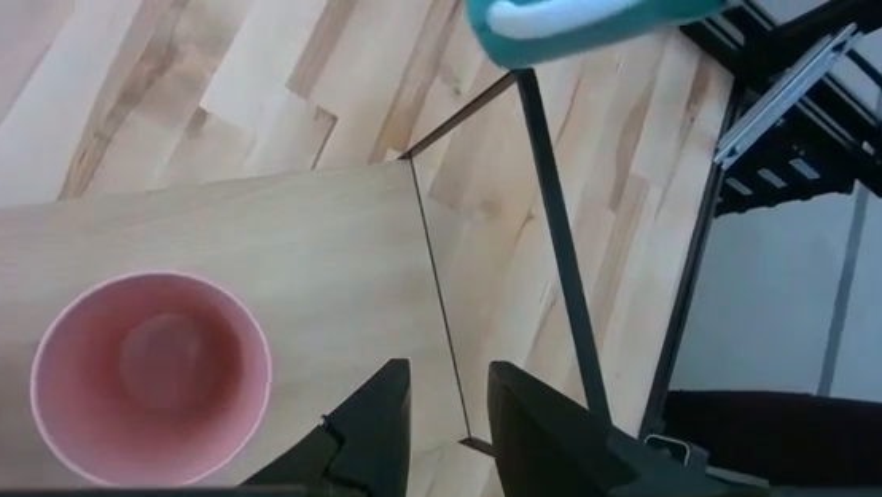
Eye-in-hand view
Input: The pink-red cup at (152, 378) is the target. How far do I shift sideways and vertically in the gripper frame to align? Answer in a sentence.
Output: It's 0.15 metres left and 0.09 metres down.
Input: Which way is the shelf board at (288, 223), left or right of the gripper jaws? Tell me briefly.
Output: The shelf board at (288, 223)? left.
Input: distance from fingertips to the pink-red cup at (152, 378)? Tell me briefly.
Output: About 0.23 metres from the pink-red cup at (152, 378).
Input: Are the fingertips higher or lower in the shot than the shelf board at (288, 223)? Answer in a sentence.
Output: In the shot, the fingertips appear lower than the shelf board at (288, 223).
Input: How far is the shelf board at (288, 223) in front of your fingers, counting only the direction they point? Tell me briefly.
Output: 0.22 metres more.
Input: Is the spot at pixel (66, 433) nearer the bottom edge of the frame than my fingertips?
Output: Yes.
